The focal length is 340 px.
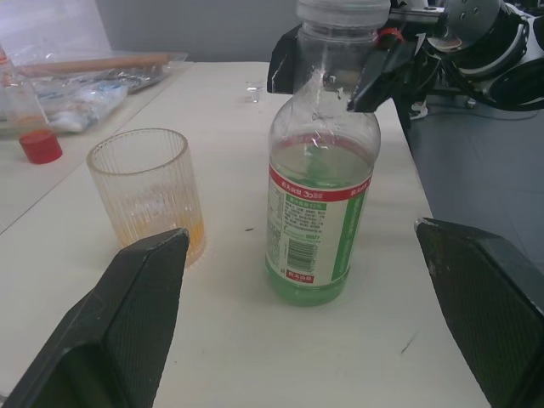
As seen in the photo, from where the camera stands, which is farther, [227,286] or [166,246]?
[227,286]

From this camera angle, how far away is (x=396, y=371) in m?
0.195

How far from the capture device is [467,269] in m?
0.074

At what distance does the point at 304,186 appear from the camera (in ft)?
0.597

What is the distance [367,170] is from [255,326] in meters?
0.126

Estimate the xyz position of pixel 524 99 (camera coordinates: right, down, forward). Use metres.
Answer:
(0.224, -0.093, 0.291)

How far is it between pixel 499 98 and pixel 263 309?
0.916 ft

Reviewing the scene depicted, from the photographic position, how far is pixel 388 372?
0.196 m

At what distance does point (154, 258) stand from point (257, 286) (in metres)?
0.183

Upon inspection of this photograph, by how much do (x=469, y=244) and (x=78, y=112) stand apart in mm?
496

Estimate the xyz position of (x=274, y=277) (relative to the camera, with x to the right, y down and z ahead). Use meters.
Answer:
(0.001, 0.052, 0.237)

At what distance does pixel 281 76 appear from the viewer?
0.182m

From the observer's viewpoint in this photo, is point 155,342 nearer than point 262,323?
Yes

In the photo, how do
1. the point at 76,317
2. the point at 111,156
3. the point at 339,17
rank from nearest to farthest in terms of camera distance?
the point at 76,317, the point at 339,17, the point at 111,156

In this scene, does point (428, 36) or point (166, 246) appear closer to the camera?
point (166, 246)

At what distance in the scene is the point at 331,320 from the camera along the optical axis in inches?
8.86

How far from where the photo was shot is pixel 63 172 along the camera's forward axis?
1.269 feet

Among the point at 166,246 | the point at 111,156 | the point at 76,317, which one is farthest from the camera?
the point at 111,156

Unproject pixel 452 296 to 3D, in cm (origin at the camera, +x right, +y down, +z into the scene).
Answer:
(4.4, 2.2, 8.1)

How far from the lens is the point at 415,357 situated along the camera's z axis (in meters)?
0.201

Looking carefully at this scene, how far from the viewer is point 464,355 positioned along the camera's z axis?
7.7 centimetres

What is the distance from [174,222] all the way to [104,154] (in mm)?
71

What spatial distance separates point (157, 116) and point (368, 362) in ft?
1.452
